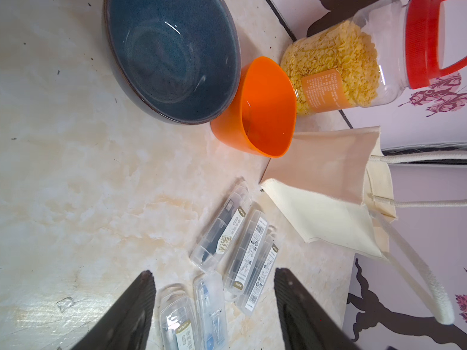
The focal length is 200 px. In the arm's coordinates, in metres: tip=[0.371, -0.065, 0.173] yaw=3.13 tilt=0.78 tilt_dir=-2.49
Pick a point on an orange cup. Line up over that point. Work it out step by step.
Orange cup: at (260, 100)
Spot straight below the gripper: (123, 218)
Offset right in the picture ≈ 0.195 m
Offset up in the picture ≈ 0.149 m
Picture right, in the arm's axes = (cos(yaw), sin(yaw)) = (cos(3.13), sin(3.13)) = (-1.000, 0.012)
Picture up, in the arm's axes = (-sin(yaw), cos(yaw)) = (-0.012, -1.000)
Move = offset right · picture right + offset up · picture up = 0.195 · (-1.000, 0.012) + 0.149 · (-0.012, -1.000) = (-0.197, -0.147) m
Goal = tip + move = (0.371, -0.065) + (-0.197, -0.147) = (0.174, -0.212) m
Length of the move = √((-0.197)² + (-0.147)²) = 0.246 m
Lined up to begin with (within 0.02 m)? 0.246 ≥ 0.02, so no
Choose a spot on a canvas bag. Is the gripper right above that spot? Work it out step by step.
Canvas bag: at (328, 184)
Spot straight below the gripper: (123, 218)
Offset right in the picture ≈ 0.246 m
Offset up in the picture ≈ 0.028 m
Picture right, in the arm's axes = (cos(yaw), sin(yaw)) = (cos(3.13), sin(3.13)) = (-1.000, 0.012)
Picture up, in the arm's axes = (-sin(yaw), cos(yaw)) = (-0.012, -1.000)
Move = offset right · picture right + offset up · picture up = 0.246 · (-1.000, 0.012) + 0.028 · (-0.012, -1.000) = (-0.246, -0.025) m
Goal = tip + move = (0.371, -0.065) + (-0.246, -0.025) = (0.125, -0.090) m
Length of the move = √((-0.246)² + (-0.025)²) = 0.247 m
Lined up (within 0.02 m)? 0.247 ≥ 0.02, so no
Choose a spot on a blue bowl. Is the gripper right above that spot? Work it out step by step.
Blue bowl: at (173, 40)
Spot straight below the gripper: (123, 218)
Offset right in the picture ≈ 0.052 m
Offset up in the picture ≈ 0.192 m
Picture right, in the arm's axes = (cos(yaw), sin(yaw)) = (cos(3.13), sin(3.13)) = (-1.000, 0.012)
Picture up, in the arm's axes = (-sin(yaw), cos(yaw)) = (-0.012, -1.000)
Move = offset right · picture right + offset up · picture up = 0.052 · (-1.000, 0.012) + 0.192 · (-0.012, -1.000) = (-0.054, -0.191) m
Goal = tip + move = (0.371, -0.065) + (-0.054, -0.191) = (0.317, -0.256) m
Length of the move = √((-0.054)² + (-0.191)²) = 0.198 m
Lined up (within 0.02 m)? 0.198 ≥ 0.02, so no
